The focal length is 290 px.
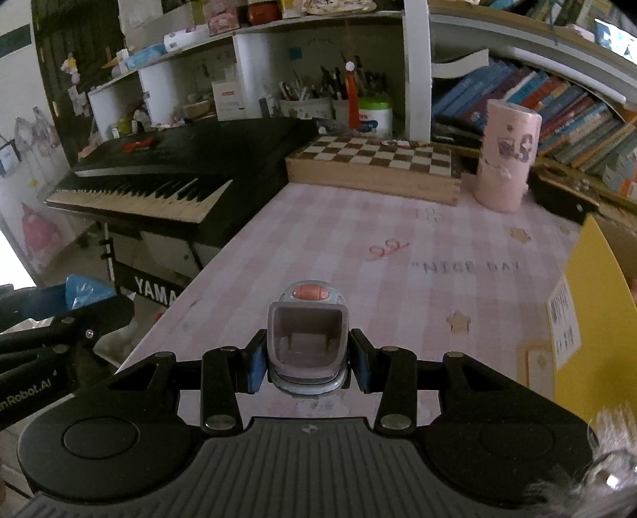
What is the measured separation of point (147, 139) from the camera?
0.723 m

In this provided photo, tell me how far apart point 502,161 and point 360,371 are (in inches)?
15.66

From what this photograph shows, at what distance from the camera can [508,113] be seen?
0.297 m

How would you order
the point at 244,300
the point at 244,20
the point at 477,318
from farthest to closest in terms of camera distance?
the point at 244,20
the point at 244,300
the point at 477,318

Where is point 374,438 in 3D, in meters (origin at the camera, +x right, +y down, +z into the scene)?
(0.014, 0.035, 0.052)

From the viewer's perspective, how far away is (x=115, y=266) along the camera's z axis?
3.391 feet

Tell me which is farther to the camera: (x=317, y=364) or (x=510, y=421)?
(x=317, y=364)

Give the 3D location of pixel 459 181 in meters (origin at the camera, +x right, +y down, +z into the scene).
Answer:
(0.220, -0.121, 0.379)

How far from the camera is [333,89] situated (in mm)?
651

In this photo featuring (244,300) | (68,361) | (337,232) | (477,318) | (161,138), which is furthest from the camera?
(161,138)

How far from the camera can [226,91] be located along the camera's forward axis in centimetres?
68.8

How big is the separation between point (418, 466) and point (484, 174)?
0.449 meters

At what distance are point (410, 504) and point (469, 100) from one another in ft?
2.132

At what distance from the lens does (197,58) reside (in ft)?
2.706

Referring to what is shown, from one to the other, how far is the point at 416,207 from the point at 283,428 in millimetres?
406

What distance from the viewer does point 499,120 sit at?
0.312m

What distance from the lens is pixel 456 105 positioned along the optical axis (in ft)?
1.601

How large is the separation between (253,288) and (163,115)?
847 mm

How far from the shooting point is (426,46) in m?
0.373

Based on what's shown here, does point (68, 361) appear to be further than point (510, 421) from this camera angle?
Yes

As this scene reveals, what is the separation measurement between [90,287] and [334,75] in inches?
27.28

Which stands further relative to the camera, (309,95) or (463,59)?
(309,95)

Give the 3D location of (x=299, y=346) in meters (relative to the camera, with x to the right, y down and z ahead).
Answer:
(-0.003, 0.034, 0.119)
